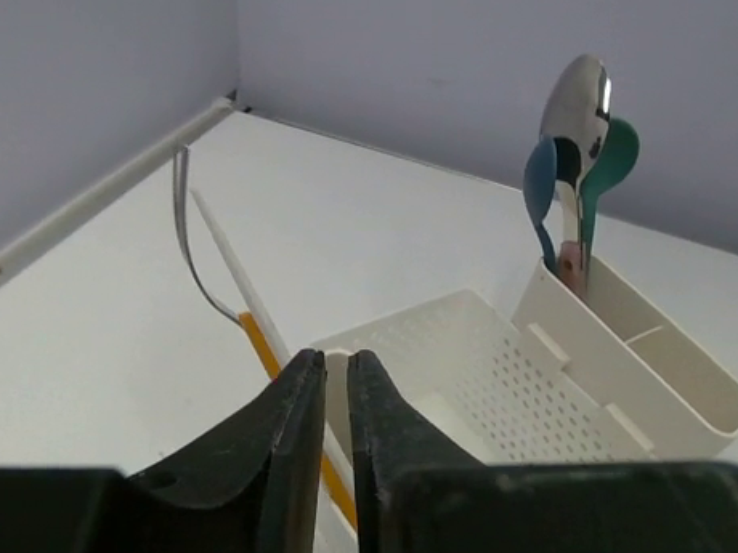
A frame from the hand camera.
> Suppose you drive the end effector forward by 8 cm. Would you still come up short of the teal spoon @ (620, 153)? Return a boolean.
True
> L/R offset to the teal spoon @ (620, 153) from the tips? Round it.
0.14 m right
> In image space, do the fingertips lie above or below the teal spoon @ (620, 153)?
Below
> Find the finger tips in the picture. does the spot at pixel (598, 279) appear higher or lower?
Higher
